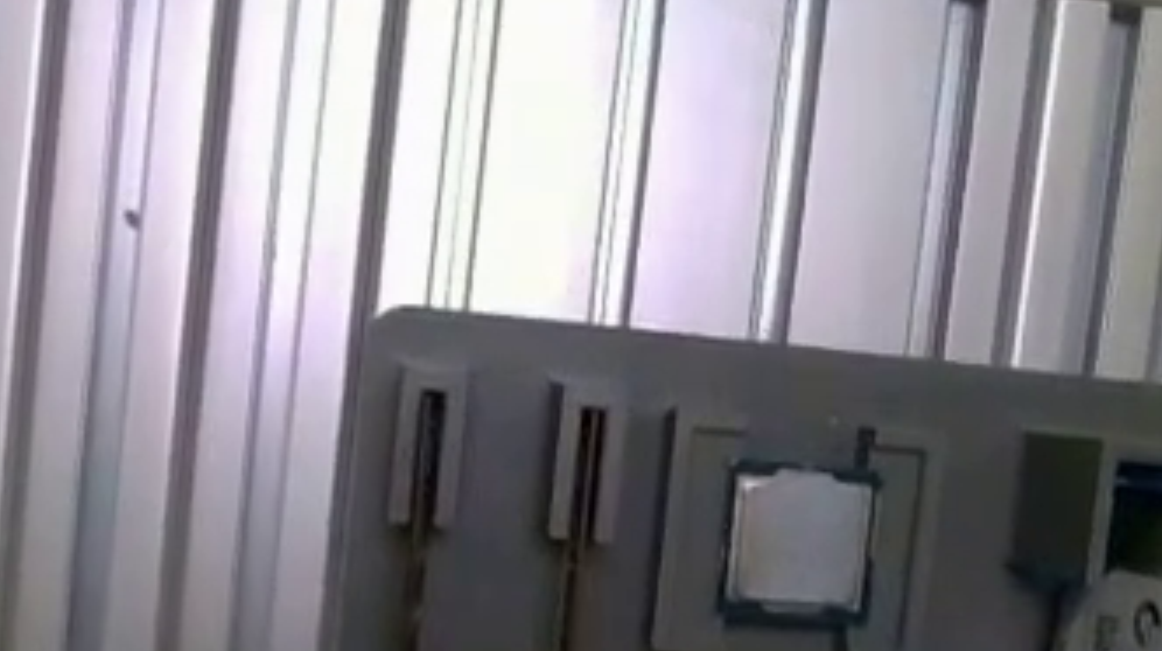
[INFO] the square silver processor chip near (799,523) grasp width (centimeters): 3
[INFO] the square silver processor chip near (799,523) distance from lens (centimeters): 32
